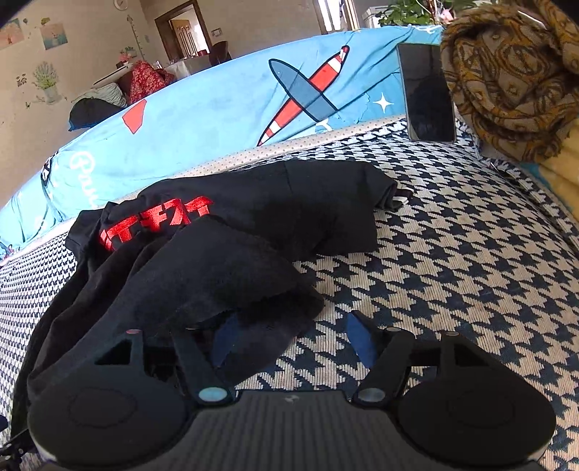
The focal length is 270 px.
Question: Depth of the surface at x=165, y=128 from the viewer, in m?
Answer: About 0.402m.

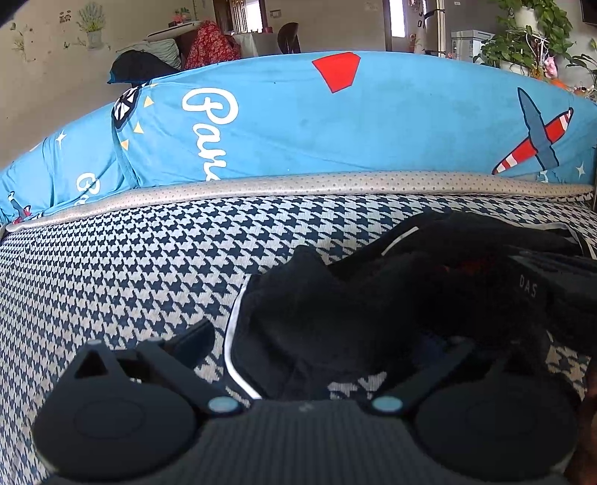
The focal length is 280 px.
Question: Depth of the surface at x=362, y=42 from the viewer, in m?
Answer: About 3.012m.

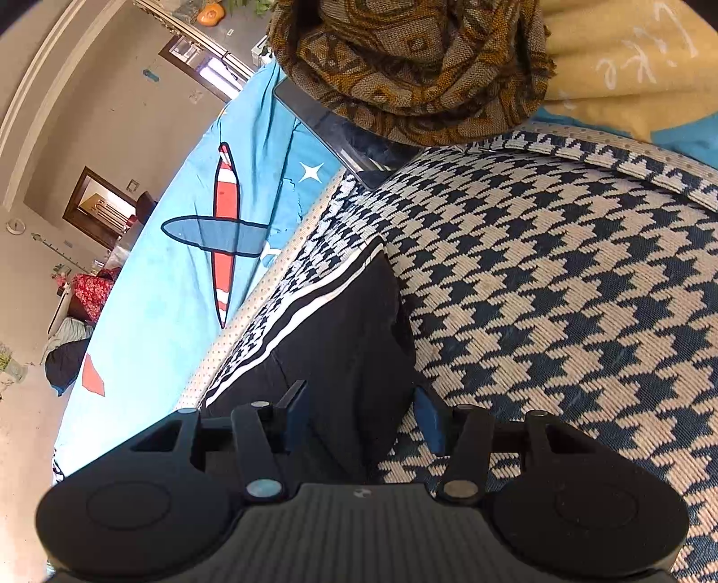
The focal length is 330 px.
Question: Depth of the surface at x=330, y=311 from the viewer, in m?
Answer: About 0.240m.

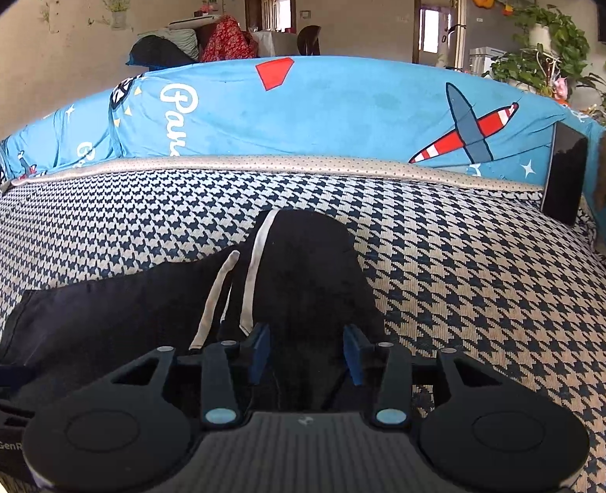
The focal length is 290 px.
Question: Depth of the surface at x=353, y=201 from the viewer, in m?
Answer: About 0.340m.

